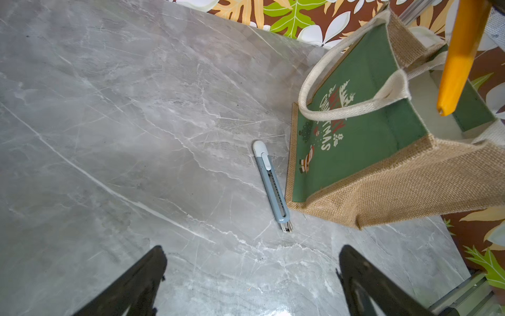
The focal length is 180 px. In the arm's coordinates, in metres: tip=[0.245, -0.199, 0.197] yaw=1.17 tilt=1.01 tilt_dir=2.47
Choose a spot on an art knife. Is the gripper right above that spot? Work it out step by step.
Art knife: at (271, 186)
Going straight down, the gripper lands at: (199, 255)
Gap right in the image ≈ 0.111 m
Gap up in the image ≈ 0.105 m
Image right, in the arm's axes = (cos(yaw), sin(yaw)) = (cos(1.17), sin(1.17)) = (0.390, 0.921)
Image up, in the arm's axes = (-sin(yaw), cos(yaw)) = (-0.921, 0.390)
Move = gap right * image right + gap up * image up = 0.111 * (0.390, 0.921) + 0.105 * (-0.921, 0.390) = (-0.053, 0.143) m
New position = tip + move = (0.245, -0.199) + (-0.053, 0.143) = (0.192, -0.056) m
Length of the move = sqrt((-0.053)^2 + 0.143^2) = 0.153 m
Lined up (within 0.02 m)? 0.153 >= 0.02, so no
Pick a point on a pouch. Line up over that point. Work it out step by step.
Pouch: at (355, 153)
Going straight down, the gripper lands at: (199, 255)
Gap right in the image ≈ 0.154 m
Gap up in the image ≈ 0.105 m
Image right, in the arm's axes = (cos(yaw), sin(yaw)) = (cos(1.17), sin(1.17)) = (0.390, 0.921)
Image up, in the arm's axes = (-sin(yaw), cos(yaw)) = (-0.921, 0.390)
Move = gap right * image right + gap up * image up = 0.154 * (0.390, 0.921) + 0.105 * (-0.921, 0.390) = (-0.037, 0.183) m
New position = tip + move = (0.245, -0.199) + (-0.037, 0.183) = (0.208, -0.016) m
Length of the move = sqrt((-0.037)^2 + 0.183^2) = 0.187 m
Lined up already (within 0.02 m)? 0.187 >= 0.02, so no
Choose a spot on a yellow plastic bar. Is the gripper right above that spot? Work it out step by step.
Yellow plastic bar: at (458, 60)
Going straight down, the gripper lands at: (199, 255)
Gap right in the image ≈ 0.156 m
Gap up in the image ≈ 0.136 m
Image right, in the arm's axes = (cos(yaw), sin(yaw)) = (cos(1.17), sin(1.17)) = (0.390, 0.921)
Image up, in the arm's axes = (-sin(yaw), cos(yaw)) = (-0.921, 0.390)
Move = gap right * image right + gap up * image up = 0.156 * (0.390, 0.921) + 0.136 * (-0.921, 0.390) = (-0.064, 0.197) m
New position = tip + move = (0.245, -0.199) + (-0.064, 0.197) = (0.181, -0.002) m
Length of the move = sqrt((-0.064)^2 + 0.197^2) = 0.207 m
Lined up (within 0.02 m)? 0.207 >= 0.02, so no
